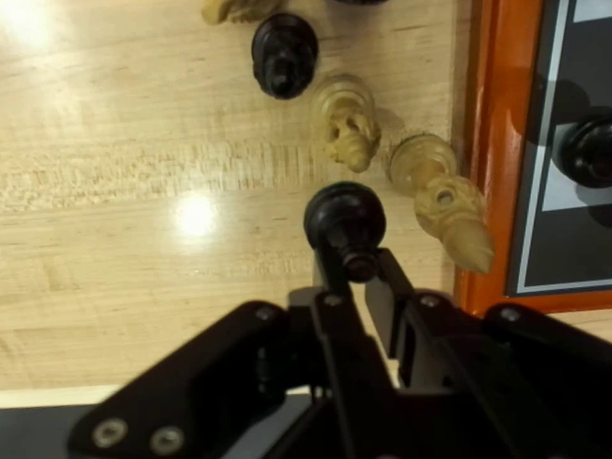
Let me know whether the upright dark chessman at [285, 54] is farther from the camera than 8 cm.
Yes
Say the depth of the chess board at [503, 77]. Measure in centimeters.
19.2 cm from the camera.
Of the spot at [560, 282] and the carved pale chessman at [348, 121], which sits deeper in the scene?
The spot at [560, 282] is the more distant one.
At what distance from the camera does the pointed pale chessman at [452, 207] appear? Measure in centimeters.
It's about 17.8 cm away.
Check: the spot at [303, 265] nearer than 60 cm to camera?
Yes
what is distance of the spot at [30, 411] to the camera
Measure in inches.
12.4 in, roughly.
